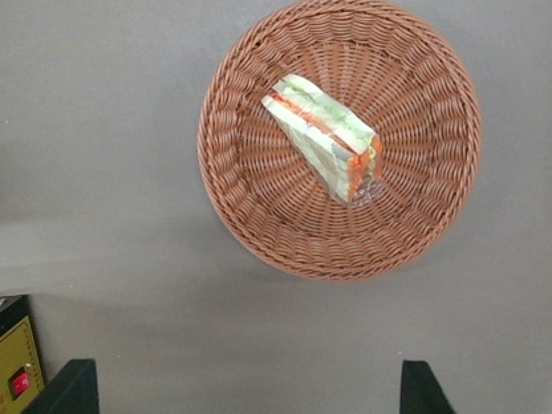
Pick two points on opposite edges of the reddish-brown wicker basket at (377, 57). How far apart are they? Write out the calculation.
True size ≈ 28.8 cm
Edge pixels: (199, 138), (479, 138)
Apparent size = 479 − 199 = 280 px
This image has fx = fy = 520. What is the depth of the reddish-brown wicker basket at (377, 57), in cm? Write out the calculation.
Distance from the camera = focal length × true size ÷ apparent size = 520 × 28.8 ÷ 280 = 53.5 cm
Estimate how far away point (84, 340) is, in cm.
63.3
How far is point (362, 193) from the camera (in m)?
0.58
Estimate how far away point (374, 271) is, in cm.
55.5
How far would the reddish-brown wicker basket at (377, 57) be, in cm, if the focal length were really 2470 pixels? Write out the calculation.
Distance from the camera = focal length × true size ÷ apparent size = 2470 × 28.8 ÷ 280 = 254.1 cm
